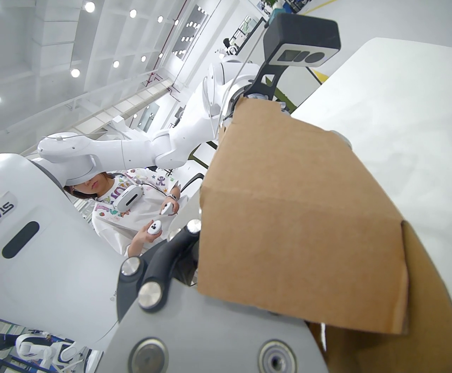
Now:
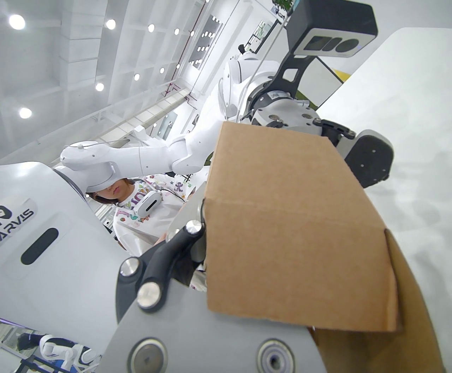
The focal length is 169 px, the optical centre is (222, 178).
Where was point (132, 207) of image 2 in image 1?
[111, 202]
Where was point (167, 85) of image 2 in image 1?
[148, 74]
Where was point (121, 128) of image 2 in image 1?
[98, 118]
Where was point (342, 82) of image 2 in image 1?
[320, 83]
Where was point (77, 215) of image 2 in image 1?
[58, 209]
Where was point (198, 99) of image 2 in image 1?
[181, 91]
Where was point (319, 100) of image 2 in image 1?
[298, 100]
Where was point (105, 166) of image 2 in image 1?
[85, 159]
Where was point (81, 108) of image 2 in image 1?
[54, 96]
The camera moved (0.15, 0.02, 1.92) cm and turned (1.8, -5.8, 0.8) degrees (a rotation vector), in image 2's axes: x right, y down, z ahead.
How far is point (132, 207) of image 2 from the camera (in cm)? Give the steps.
In image 1: (111, 202)
Lens distortion: small
With the camera's turn undone = (111, 202) rotated by (-1.8, 5.8, -0.8) degrees = (134, 207)
Parallax in x = 134 - 132 = 2 px, too small to triangulate
Depth ~ 83.5 cm
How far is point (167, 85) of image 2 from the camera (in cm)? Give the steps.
In image 1: (148, 74)
Lens distortion: small
With the camera's turn undone = (148, 74) rotated by (-1.8, 5.8, -0.8) degrees = (167, 86)
Parallax in y = 86 - 85 = 1 px, too small to triangulate
Depth ~ 646.7 cm
